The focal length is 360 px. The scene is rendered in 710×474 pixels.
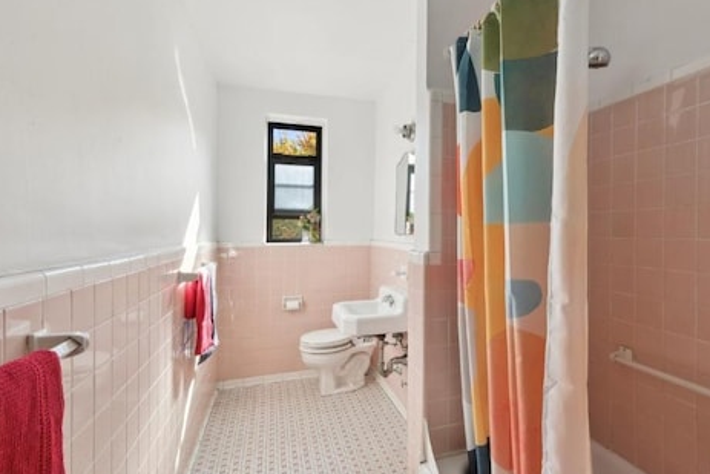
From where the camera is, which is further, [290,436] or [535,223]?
[290,436]

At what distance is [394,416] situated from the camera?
2360 mm

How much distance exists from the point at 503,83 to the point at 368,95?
2321mm

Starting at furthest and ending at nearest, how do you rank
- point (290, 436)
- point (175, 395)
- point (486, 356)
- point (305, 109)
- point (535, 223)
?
point (305, 109) → point (290, 436) → point (175, 395) → point (486, 356) → point (535, 223)

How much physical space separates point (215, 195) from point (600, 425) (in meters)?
2.86

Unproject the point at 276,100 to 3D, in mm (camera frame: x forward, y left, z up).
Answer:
(3224, 595, 1111)

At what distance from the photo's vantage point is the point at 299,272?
124 inches

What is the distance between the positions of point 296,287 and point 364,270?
597 millimetres

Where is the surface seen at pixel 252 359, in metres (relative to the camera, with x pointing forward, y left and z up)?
(3.05, 0.80, -1.02)

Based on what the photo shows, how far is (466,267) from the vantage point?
1.23 meters

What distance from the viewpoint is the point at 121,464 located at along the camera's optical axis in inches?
45.6

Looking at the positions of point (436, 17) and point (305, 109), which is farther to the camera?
point (305, 109)

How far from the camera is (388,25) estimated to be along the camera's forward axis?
217 centimetres

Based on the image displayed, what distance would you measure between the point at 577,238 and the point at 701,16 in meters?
0.98

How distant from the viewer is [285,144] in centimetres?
339

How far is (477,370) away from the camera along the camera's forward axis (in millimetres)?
1164

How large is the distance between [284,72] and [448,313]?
2289 mm

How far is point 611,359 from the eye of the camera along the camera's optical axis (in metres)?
1.25

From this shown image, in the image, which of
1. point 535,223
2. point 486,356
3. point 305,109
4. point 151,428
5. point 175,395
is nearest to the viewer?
point 535,223

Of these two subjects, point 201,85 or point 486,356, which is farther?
point 201,85

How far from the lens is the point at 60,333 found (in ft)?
2.79

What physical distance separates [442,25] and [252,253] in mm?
2245

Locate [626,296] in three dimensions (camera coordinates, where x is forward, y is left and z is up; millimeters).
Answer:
(1208, -1033, -228)
